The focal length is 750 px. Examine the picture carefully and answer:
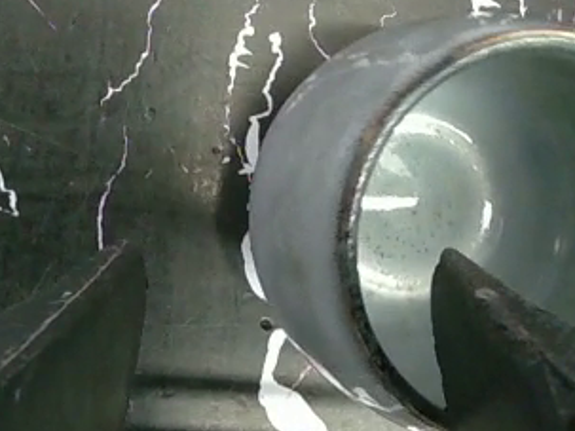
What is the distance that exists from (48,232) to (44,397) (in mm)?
122

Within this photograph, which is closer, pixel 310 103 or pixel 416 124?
pixel 310 103

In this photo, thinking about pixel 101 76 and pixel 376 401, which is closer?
pixel 376 401

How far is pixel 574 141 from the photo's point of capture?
6.54 inches

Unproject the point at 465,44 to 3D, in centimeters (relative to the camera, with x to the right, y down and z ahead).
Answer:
(3.2, -3.0, 13.1)

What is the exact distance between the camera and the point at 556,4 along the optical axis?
0.741 feet

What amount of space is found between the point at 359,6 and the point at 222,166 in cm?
6.1

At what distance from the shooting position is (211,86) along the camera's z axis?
0.686 feet

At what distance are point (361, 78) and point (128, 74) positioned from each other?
8.8 cm

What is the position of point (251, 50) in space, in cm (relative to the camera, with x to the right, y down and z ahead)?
(-1.0, -4.7, 21.0)

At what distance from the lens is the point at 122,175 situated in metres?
0.207

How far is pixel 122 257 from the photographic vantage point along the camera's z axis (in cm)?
13.2

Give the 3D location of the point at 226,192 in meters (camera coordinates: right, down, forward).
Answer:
(-0.017, -0.007, 0.213)

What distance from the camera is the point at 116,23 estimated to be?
0.665 feet

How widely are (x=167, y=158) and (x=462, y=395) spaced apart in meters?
0.120

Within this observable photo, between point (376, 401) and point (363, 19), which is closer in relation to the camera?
point (376, 401)

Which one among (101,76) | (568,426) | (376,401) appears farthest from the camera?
(101,76)

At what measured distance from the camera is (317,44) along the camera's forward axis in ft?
0.701

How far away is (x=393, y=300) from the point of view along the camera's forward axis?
0.716 feet

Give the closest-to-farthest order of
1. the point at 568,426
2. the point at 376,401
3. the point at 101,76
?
1. the point at 568,426
2. the point at 376,401
3. the point at 101,76

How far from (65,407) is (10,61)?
12.9cm

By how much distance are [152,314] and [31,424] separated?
12.7 cm

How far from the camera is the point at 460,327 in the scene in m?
0.116
